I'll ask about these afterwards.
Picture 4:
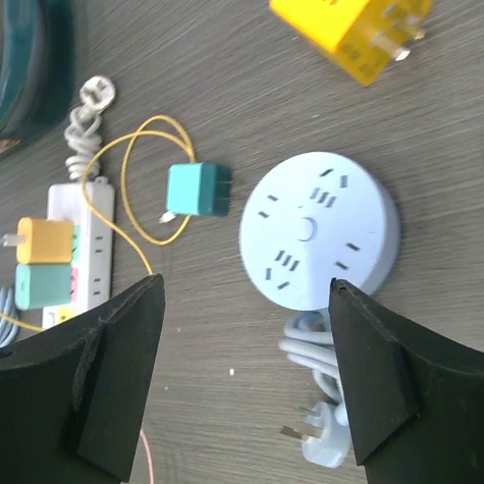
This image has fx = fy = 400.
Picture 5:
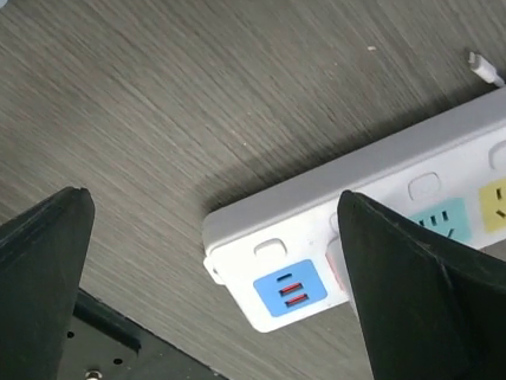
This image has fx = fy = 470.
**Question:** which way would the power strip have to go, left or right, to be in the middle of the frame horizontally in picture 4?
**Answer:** right

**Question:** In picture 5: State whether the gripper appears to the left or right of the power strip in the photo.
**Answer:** left

